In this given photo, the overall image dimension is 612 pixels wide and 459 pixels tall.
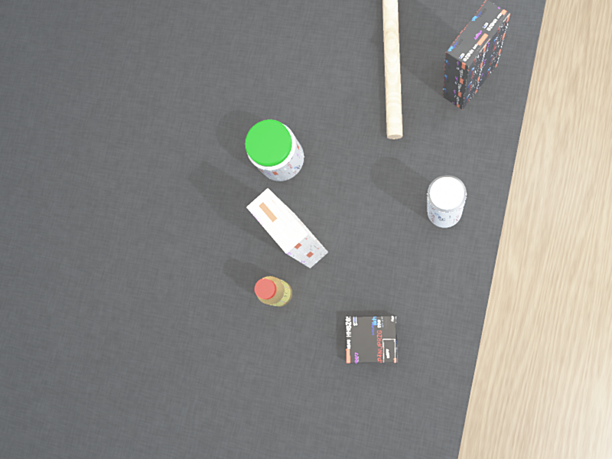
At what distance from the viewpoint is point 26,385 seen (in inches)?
43.80

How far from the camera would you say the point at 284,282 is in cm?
102.1

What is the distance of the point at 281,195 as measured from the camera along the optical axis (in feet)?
3.565

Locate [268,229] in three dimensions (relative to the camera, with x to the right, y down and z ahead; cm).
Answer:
(-5.1, -0.1, 88.5)

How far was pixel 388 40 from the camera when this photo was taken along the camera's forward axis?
1071 mm

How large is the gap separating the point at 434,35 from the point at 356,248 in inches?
14.85

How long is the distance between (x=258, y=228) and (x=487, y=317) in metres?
0.757

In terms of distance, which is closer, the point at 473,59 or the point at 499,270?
the point at 473,59

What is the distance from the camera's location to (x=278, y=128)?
1002 millimetres

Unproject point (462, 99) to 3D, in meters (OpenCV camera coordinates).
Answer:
(0.243, -0.201, 1.014)

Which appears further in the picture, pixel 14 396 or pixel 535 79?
pixel 535 79

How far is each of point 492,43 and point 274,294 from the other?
0.473m

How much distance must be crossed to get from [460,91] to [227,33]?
0.429m

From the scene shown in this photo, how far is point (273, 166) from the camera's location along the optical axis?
1.007 m

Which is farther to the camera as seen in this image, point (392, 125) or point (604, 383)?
point (604, 383)

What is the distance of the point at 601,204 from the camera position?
1.584m

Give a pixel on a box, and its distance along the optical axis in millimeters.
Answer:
[287, 229], 880 millimeters

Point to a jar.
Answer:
(274, 150)

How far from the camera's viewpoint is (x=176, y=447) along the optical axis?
3.441ft
